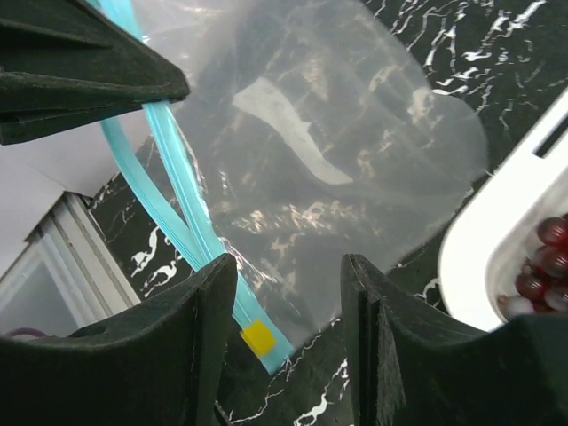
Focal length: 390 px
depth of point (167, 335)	76 mm
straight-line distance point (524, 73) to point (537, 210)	199 mm
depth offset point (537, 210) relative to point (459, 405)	145 mm
